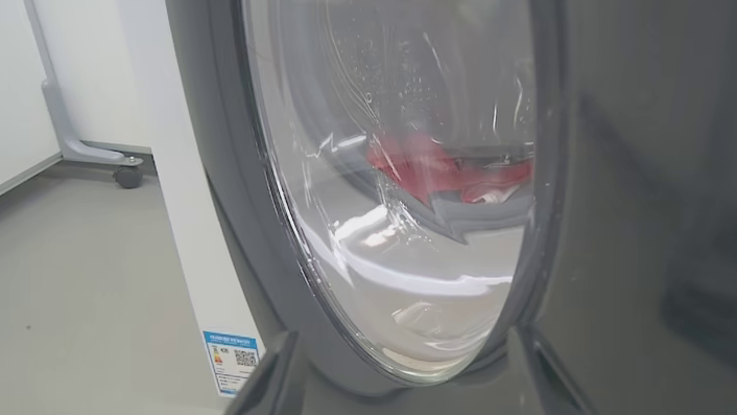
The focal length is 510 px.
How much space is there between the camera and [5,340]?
76.1 cm

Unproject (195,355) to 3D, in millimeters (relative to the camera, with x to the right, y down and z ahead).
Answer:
(-250, 216, 734)

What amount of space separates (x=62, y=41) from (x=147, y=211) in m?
0.367

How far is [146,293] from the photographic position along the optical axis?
0.867 metres

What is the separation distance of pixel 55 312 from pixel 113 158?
1.620 feet

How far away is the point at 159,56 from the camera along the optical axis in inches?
17.62

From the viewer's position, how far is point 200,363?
2.354 feet

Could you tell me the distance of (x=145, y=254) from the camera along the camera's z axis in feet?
3.189

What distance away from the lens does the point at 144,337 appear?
766 mm

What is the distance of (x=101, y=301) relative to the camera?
84.5cm

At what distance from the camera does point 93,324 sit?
0.792 meters

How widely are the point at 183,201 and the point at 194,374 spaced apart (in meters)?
0.308

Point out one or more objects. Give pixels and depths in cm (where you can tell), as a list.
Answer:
- blue sticker [232, 360]: 59.8 cm
- window [400, 128]

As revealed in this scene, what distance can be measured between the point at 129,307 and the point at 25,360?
0.160 m

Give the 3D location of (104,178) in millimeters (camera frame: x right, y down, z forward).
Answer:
(-620, -65, 1263)
